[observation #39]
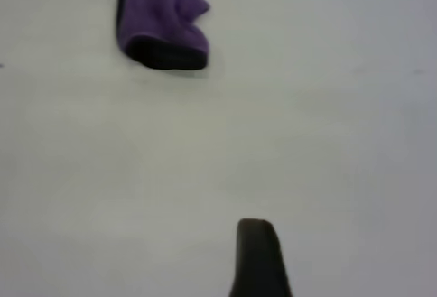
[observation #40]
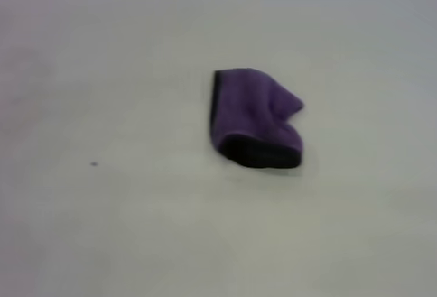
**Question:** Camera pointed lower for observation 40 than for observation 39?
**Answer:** No.

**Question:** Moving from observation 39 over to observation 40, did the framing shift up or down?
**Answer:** Up.

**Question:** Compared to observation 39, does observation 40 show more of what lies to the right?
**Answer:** No.

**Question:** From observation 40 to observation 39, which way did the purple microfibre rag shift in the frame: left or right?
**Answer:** Left.

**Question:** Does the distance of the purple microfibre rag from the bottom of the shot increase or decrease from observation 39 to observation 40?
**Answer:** Decrease.

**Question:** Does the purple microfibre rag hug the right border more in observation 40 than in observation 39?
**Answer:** Yes.

